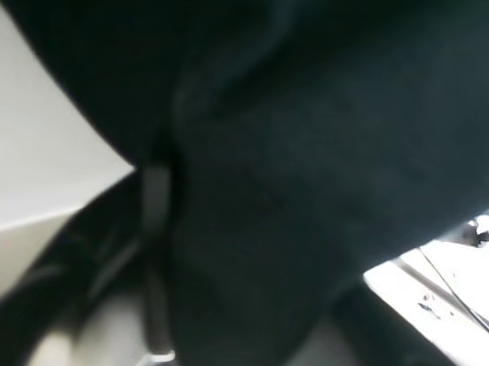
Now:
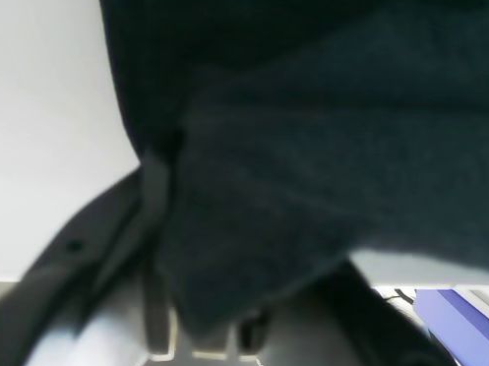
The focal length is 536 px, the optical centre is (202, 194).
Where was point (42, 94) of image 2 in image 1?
out of view
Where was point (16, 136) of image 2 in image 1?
out of view
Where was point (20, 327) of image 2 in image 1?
on the gripper
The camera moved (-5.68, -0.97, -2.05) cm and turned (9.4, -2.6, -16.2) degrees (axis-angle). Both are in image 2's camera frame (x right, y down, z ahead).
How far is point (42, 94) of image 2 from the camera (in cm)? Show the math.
Same point in image 1: out of view, so can't triangulate
Estimated depth ≈ 17.4 cm
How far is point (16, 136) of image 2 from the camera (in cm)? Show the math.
Same point in image 1: out of view, so can't triangulate
Estimated depth ≈ 17.7 cm
